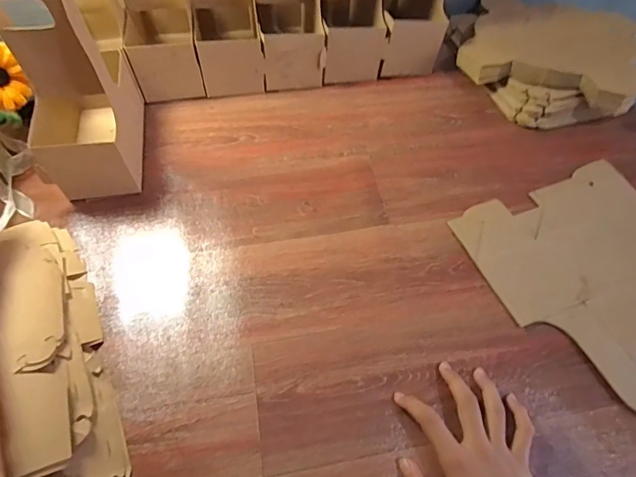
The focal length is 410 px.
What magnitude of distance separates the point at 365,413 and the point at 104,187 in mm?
421

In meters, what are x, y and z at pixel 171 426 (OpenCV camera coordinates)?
(-0.141, 0.182, 0.400)

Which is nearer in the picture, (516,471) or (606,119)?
(516,471)

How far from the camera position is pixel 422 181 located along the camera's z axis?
57.6 cm

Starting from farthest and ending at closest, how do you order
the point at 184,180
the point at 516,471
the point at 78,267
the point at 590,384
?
the point at 184,180 → the point at 78,267 → the point at 590,384 → the point at 516,471

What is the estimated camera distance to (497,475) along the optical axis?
34.2 cm

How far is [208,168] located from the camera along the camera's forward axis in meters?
0.592

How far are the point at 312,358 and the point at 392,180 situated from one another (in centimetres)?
27.6

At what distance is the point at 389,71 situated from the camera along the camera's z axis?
0.699 meters

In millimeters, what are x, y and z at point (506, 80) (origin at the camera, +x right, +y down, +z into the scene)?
(297, -248, 652)

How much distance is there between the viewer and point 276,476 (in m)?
0.377

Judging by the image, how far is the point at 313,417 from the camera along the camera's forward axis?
1.324 ft

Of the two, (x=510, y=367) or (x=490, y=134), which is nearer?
(x=510, y=367)

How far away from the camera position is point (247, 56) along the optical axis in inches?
24.90

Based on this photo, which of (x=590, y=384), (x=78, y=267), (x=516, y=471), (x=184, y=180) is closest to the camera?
(x=516, y=471)

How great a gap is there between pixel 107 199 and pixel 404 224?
0.392 m

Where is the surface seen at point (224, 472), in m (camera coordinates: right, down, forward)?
(-0.086, 0.218, 0.381)

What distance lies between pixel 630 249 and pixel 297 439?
1.485ft

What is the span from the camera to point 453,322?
1.517 feet

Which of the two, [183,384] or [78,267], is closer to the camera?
[183,384]

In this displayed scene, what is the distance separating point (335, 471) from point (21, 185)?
533 millimetres

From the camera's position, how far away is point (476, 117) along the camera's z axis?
0.650 m

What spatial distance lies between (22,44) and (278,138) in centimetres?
31.0
